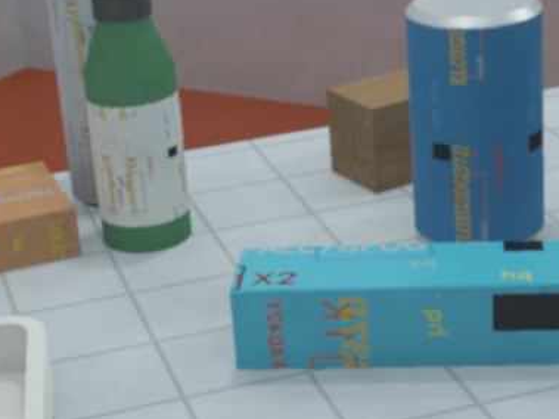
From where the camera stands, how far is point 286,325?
674 mm

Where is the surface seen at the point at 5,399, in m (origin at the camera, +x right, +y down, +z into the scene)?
(-0.117, 0.081, 0.670)

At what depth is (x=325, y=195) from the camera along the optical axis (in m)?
0.863

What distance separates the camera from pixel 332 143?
887 mm

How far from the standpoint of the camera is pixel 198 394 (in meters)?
0.668

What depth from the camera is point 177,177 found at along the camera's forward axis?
80.5cm

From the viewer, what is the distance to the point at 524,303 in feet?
2.160

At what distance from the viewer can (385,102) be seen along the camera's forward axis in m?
0.849

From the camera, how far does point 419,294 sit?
0.662m

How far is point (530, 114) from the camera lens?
0.756 meters
